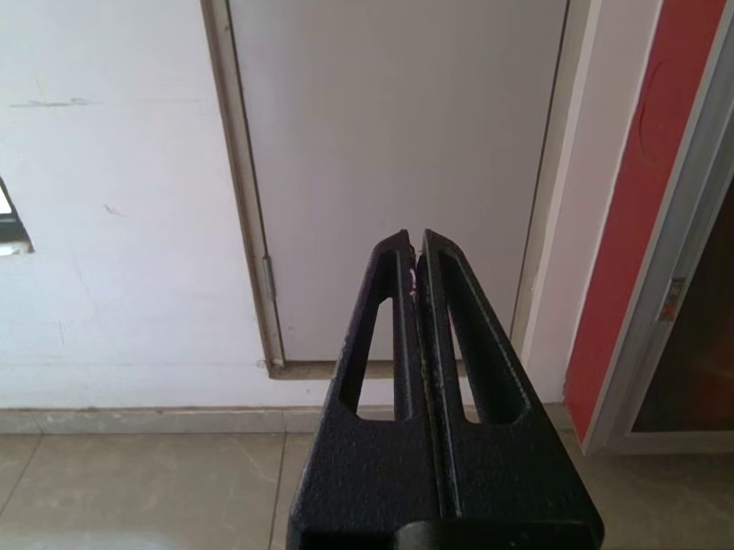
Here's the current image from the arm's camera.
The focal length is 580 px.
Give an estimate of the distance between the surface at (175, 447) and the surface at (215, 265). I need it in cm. It comes to 50.9 cm.
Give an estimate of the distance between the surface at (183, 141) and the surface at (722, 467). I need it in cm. It comes to 126.3 cm.
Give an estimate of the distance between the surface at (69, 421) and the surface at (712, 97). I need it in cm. It comes to 140.7 cm.
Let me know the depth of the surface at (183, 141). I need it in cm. The depth is 93.6 cm.
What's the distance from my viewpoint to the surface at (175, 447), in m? It's about 1.334 m away.
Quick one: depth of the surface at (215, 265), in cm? Estimated at 109.0 cm.
